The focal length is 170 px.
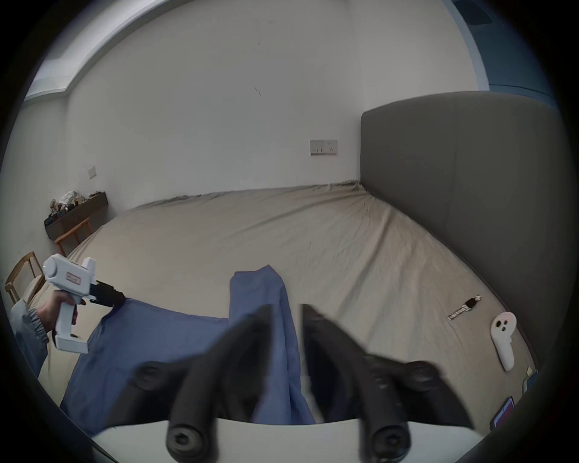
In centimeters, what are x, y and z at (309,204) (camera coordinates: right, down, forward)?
(9.0, -12.9, 78.6)

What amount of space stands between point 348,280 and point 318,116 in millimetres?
996

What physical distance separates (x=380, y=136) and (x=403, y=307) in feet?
2.68

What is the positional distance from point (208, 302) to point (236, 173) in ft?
3.04

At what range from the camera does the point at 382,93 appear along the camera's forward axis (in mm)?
642

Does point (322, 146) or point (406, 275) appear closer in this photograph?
point (406, 275)

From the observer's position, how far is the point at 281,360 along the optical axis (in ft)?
0.66

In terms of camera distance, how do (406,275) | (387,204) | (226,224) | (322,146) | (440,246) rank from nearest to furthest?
(406,275)
(440,246)
(226,224)
(387,204)
(322,146)

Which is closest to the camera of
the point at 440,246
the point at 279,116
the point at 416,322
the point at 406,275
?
the point at 416,322

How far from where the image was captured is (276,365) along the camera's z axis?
19.3 cm

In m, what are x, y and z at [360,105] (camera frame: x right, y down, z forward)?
(0.466, -0.833, 0.859)

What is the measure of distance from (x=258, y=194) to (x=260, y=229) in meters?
0.47

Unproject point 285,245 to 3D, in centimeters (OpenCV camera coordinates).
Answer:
(-1.2, 4.0, 49.0)

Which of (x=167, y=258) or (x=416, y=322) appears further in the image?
(x=167, y=258)

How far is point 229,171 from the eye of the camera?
104.4 cm

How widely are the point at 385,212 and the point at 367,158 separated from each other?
0.43 m

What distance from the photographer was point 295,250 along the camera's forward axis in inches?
18.41

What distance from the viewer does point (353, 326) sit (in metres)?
0.25

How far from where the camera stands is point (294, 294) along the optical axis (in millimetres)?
329

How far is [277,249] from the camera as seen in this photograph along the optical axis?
0.48 metres

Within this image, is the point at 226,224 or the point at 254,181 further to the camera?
the point at 254,181

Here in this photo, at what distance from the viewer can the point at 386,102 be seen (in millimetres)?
642

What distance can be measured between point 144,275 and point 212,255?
0.23 metres
